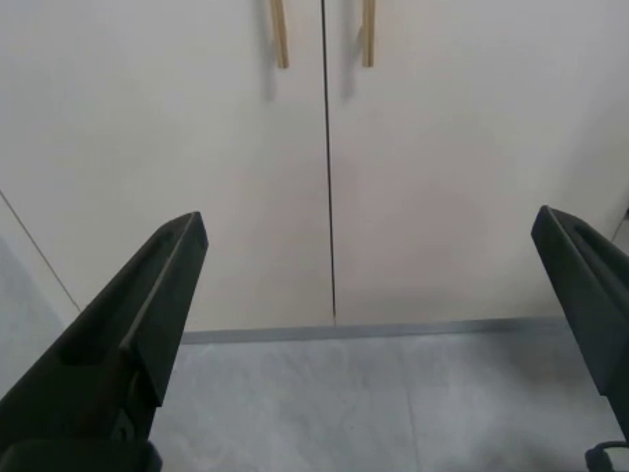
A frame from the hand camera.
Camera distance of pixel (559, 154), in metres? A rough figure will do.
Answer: Close to 0.51 metres.
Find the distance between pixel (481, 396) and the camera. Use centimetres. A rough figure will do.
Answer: Approximately 72 centimetres.
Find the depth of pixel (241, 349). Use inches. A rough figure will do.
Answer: About 32 inches.
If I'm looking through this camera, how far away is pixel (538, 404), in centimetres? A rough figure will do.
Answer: The depth is 71 centimetres.
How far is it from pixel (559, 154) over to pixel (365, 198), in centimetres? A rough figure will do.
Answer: About 24 centimetres apart.
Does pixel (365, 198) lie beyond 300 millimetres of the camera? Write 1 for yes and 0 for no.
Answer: 1
